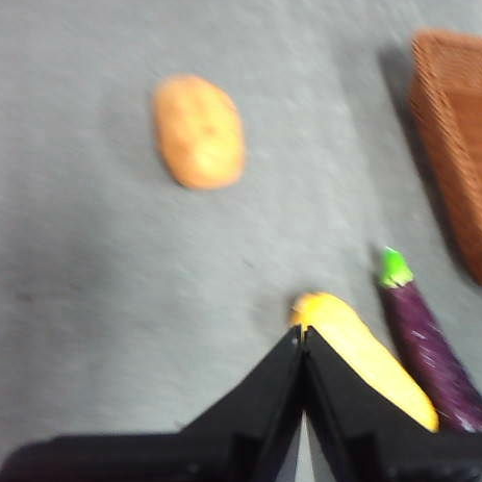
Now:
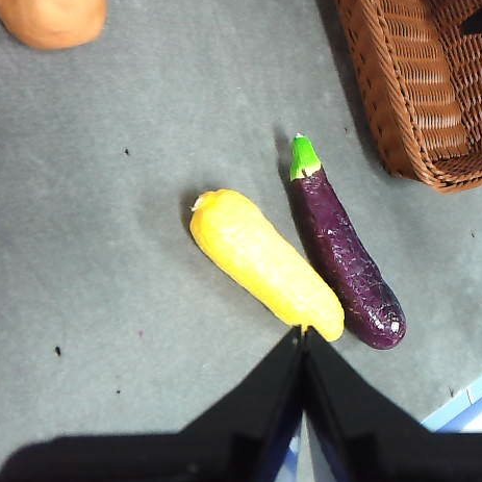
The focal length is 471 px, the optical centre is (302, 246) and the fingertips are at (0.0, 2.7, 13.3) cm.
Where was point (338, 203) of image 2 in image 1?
[428, 311]
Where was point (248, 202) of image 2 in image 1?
[344, 305]
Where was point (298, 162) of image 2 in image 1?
[388, 273]
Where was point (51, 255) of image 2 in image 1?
[184, 344]
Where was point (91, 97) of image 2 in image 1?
[226, 223]
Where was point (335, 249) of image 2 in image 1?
[426, 352]
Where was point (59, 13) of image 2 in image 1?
[211, 164]
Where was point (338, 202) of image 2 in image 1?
[428, 310]
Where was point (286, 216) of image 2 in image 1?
[380, 320]
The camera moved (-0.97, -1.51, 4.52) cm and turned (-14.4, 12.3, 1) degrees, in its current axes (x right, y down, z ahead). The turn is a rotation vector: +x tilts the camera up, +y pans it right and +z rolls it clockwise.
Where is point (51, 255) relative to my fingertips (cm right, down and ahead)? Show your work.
In image 1: (184, 344)
Lens distortion: small
With the camera's turn undone = (184, 344) rotated by (14.4, -12.3, -1) degrees = (73, 230)
Parallax in y = 230 - 255 = -25 px
Pixels from centre = 230 - 246 = -16 px
Depth = (focal length * move down - pixels from centre * move ahead) / parallax = (471 * (-1.51) - (-16) * 4.52) / (-25) = (-711.21 - (-72.32)) / (-25) = -638.89 / (-25) = 25.6 cm
Right of the camera = (x - centre x) * depth / focal length = (51 - 302) * 25.6 / 471 = -13.6 cm
Down from the camera = (y - centre y) * depth / focal length = (255 - 246) * 25.6 / 471 = 0.5 cm
Offset = (right, down, depth) - fingertips = (-13.6, 0.5, 25.6) - (0.0, 2.7, 13.3) = (-13.6, -2.2, 12.3) cm
Between the fingers? no
